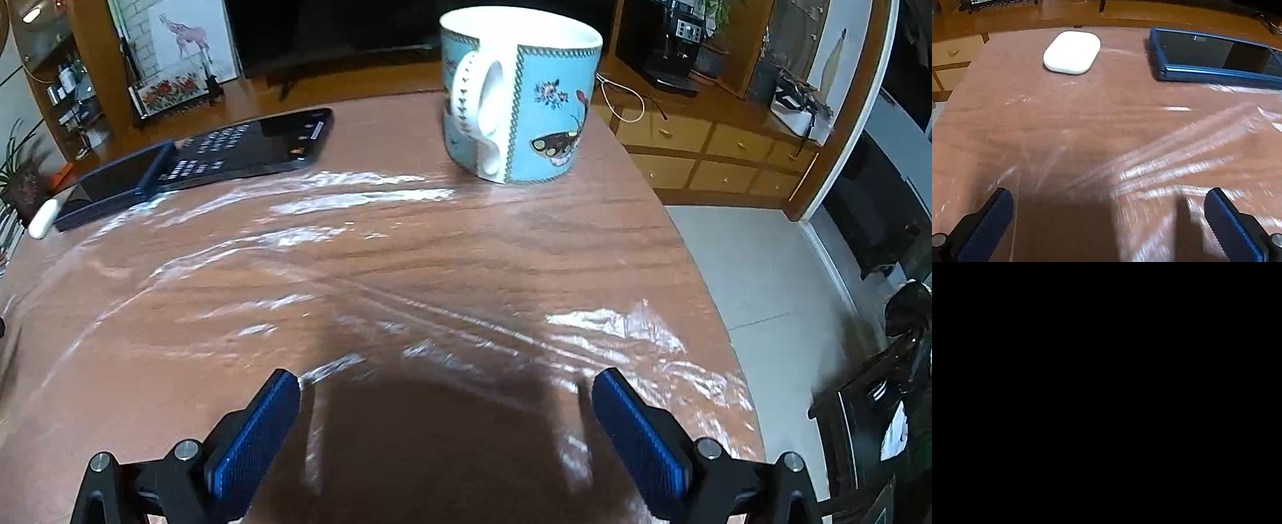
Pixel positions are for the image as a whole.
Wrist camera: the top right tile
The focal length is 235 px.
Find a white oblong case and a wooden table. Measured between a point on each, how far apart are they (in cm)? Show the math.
White oblong case: pixel (1072, 57), depth ≈ 19.7 cm
Wooden table: pixel (1071, 124), depth ≈ 16.7 cm
Gap across the image ≈ 5.8 cm
Depth gap = 19.7 - 16.7 = 3.0 cm
Straight-line distance = √(gap across the image² + depth gap²) = √(5.8² + 3.0²) = 6.5 cm
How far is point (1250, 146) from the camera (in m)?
0.157
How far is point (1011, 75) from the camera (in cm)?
20.2
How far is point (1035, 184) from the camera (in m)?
0.138
